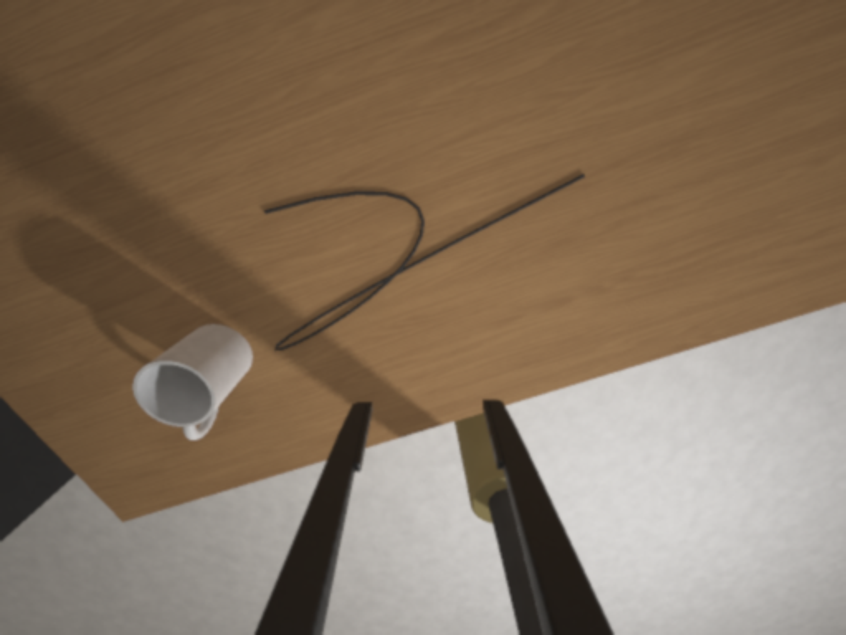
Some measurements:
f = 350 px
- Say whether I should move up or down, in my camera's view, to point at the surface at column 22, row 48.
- That's a move up.
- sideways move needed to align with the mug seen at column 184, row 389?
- Around 241 millimetres to the left.
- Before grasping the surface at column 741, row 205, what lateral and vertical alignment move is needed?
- It needs 310 millimetres to the right and 62 millimetres up.
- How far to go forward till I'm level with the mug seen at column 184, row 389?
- 149 millimetres ahead.
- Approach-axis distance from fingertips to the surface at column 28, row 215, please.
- About 192 millimetres along the axis.
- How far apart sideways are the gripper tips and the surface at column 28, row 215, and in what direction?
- 360 millimetres to the left.
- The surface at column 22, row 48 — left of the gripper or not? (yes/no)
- Yes
